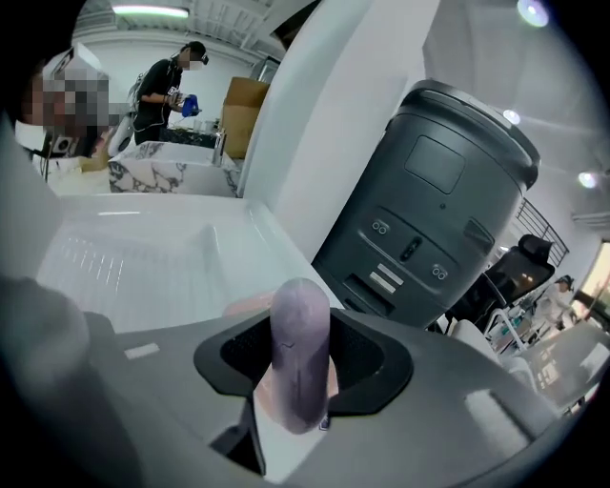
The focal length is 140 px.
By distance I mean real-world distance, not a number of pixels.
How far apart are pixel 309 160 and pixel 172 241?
0.914 feet

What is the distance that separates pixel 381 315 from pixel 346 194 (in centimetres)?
44.8

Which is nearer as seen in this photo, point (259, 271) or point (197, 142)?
point (259, 271)

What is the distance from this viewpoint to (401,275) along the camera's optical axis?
15.89 inches

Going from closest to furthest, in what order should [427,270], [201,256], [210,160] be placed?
[201,256], [427,270], [210,160]

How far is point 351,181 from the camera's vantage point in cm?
38.3

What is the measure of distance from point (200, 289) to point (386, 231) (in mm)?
468

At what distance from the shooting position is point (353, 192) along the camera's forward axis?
45.9 cm

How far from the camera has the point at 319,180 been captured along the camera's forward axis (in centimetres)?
31.8

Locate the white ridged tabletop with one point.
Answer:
[143,257]

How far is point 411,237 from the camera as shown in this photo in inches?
14.58

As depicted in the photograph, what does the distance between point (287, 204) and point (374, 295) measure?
0.433 meters

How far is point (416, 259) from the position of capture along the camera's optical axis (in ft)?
1.219

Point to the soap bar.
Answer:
(299, 354)

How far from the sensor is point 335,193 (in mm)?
379

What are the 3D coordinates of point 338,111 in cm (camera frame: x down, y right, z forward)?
(-25.0, 6.4, 22.2)

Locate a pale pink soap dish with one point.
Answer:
(244, 308)

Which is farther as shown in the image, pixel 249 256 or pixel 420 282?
pixel 420 282

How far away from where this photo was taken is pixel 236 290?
0.159m

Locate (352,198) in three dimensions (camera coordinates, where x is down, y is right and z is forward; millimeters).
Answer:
(-138, 156, 466)
